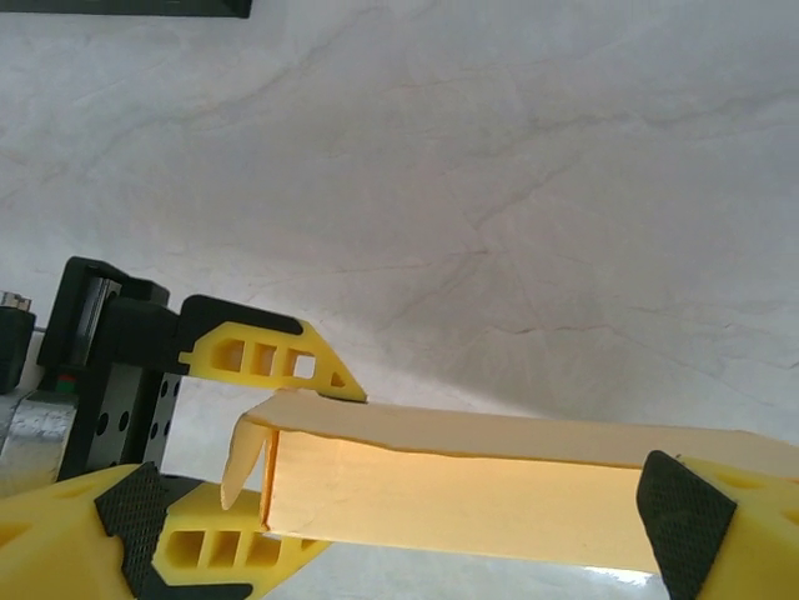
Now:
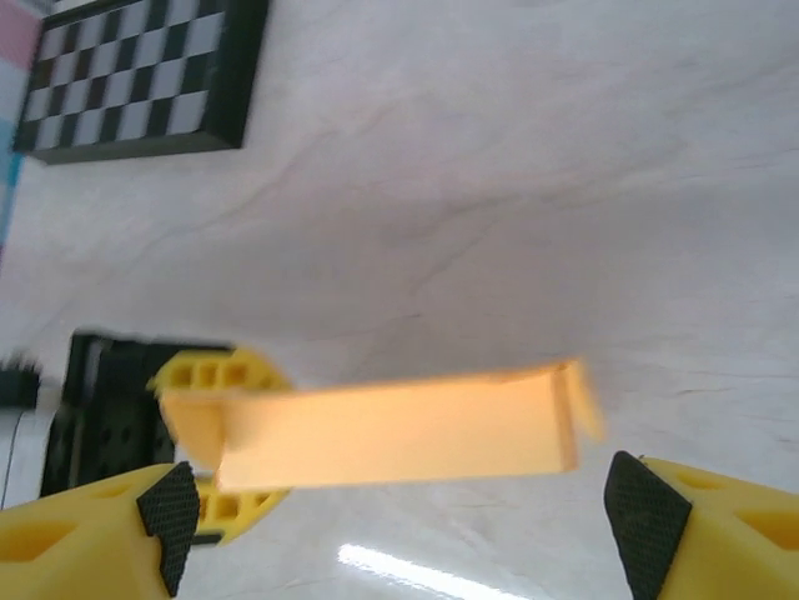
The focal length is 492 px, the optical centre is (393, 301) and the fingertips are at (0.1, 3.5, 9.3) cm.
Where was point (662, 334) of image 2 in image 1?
[783, 298]
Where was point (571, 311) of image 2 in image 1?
[678, 263]
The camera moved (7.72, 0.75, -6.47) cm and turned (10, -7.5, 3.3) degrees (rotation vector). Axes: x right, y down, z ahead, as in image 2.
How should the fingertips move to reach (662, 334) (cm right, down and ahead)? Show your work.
In image 1: (783, 298)
Lens distortion: small
Corrected for the turn = (783, 298) rotated by (-10, 7.5, -3.3) degrees = (908, 362)
Disparity in x = 908 - 662 = 246 px
Pixels from centre = 908 - 393 = 515 px
Depth = (focal length * move right - pixels from centre * move ahead) / disparity = (492 * 7.72 - 515 * (-6.47)) / 246 = (3798.24 - (-3332.05)) / 246 = 7130.29 / 246 = 29.0 cm
Right of the camera: about 16.0 cm
Down from the camera: about 1.9 cm
From the fingertips = (right, down, depth) - fingertips = (16.0, 1.9, 29.0) - (0.1, 3.5, 9.3) = (15.9, -1.6, 19.7) cm
Between the fingers? no
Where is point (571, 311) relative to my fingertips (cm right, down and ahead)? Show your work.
In image 1: (678, 263)
Lens distortion: small
Corrected for the turn = (678, 263) rotated by (-10, 7.5, -3.3) degrees = (771, 330)
Disparity in x = 771 - 571 = 200 px
Pixels from centre = 771 - 393 = 378 px
Depth = (focal length * move right - pixels from centre * move ahead) / disparity = (492 * 7.72 - 378 * (-6.47)) / 200 = (3798.24 - (-2445.66)) / 200 = 6243.9 / 200 = 31.2 cm
Right of the camera = (x - centre x) * depth / focal length = (571 - 393) * 31.2 / 492 = 11.3 cm
Down from the camera = (y - centre y) * depth / focal length = (311 - 301) * 31.2 / 492 = 0.6 cm
From the fingertips = (right, down, depth) - fingertips = (11.3, 0.6, 31.2) - (0.1, 3.5, 9.3) = (11.2, -2.9, 21.9) cm
Between the fingers? no
